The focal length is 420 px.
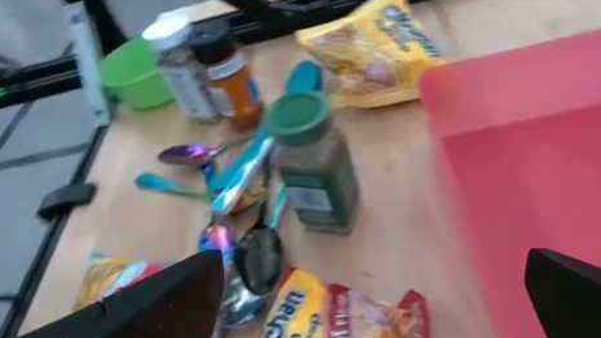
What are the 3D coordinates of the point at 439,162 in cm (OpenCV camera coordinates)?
(11.9, -0.5, 35.2)

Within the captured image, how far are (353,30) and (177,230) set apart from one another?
0.26 m

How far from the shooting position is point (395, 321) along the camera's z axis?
9.44 inches

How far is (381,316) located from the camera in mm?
240

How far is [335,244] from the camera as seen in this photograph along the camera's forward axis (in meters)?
0.32

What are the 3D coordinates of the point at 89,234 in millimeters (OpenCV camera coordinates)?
(-199, 62, 413)

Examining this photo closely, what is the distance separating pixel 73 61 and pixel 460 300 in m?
0.63

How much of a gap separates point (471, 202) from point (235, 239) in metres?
0.19

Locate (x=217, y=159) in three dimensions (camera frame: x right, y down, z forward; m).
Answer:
(-0.083, -0.009, 0.435)

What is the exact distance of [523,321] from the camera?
9.62 inches

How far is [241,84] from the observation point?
0.42m

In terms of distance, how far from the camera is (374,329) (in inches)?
9.24

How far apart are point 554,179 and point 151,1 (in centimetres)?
320.7

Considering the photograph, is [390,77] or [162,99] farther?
[162,99]

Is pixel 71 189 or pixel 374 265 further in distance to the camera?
pixel 71 189

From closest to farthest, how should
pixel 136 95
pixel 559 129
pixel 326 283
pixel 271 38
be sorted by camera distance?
1. pixel 326 283
2. pixel 559 129
3. pixel 136 95
4. pixel 271 38

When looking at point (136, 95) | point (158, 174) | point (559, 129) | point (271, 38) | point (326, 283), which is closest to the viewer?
point (326, 283)

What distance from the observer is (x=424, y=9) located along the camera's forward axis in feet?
1.75

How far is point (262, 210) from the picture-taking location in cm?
36.2

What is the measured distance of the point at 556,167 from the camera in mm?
313

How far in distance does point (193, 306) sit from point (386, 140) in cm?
32.1

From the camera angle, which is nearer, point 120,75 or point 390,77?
point 390,77

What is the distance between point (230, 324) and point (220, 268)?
203 mm
